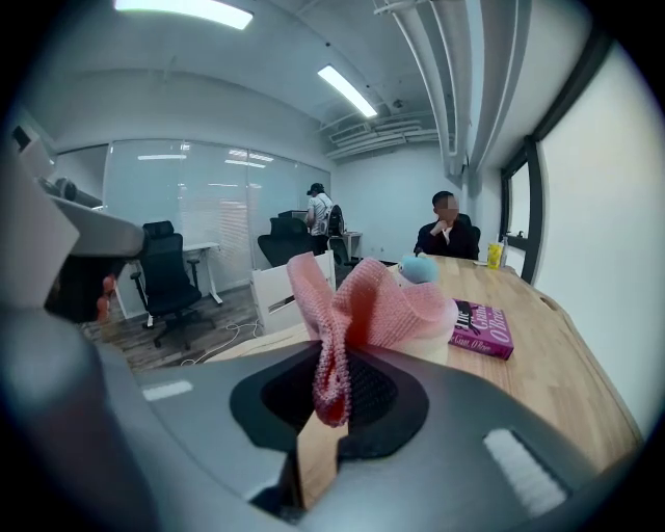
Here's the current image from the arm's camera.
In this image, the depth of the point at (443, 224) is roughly 1.031 metres.
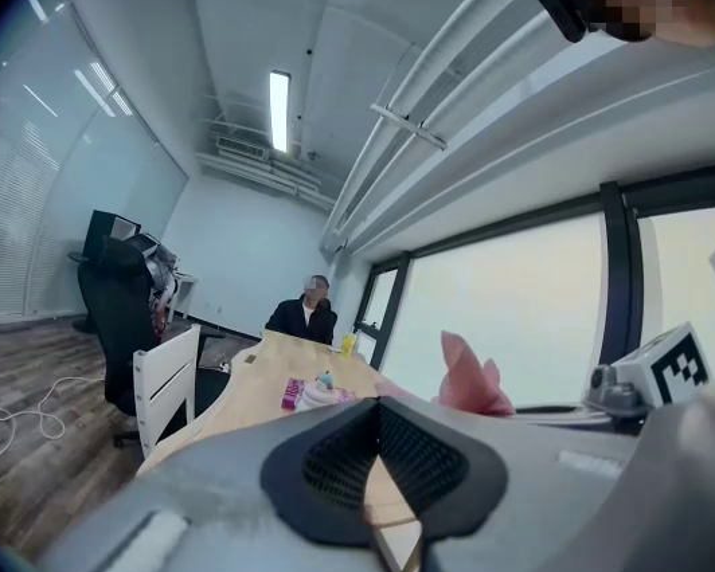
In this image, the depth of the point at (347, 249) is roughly 3.158 metres.
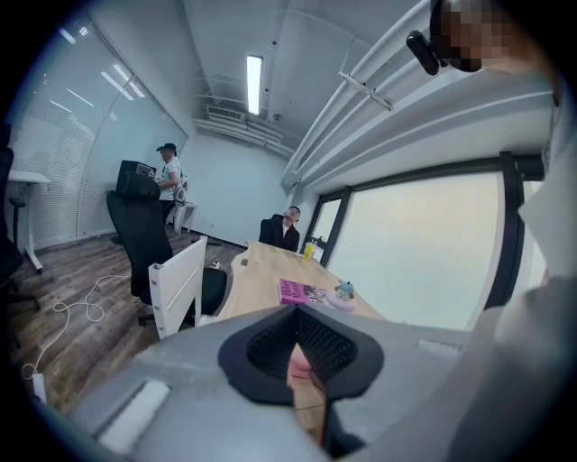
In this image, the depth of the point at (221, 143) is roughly 2.964 metres.
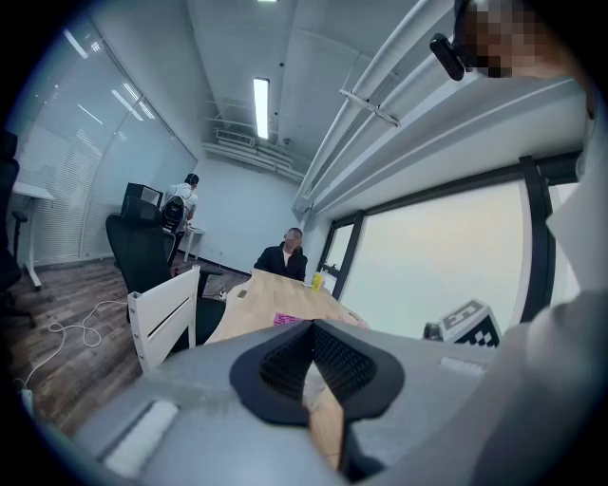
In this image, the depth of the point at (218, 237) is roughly 3.135 metres.
